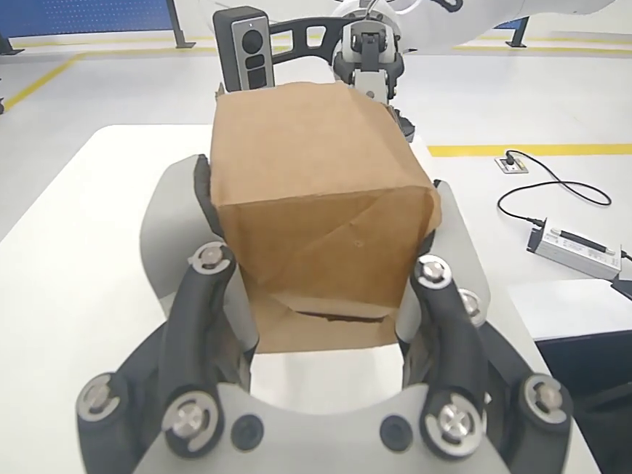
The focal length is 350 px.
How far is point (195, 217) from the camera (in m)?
0.10
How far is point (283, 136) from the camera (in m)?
0.12
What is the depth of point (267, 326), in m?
0.12
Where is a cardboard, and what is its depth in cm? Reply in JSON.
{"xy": [323, 196], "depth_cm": 9.9}
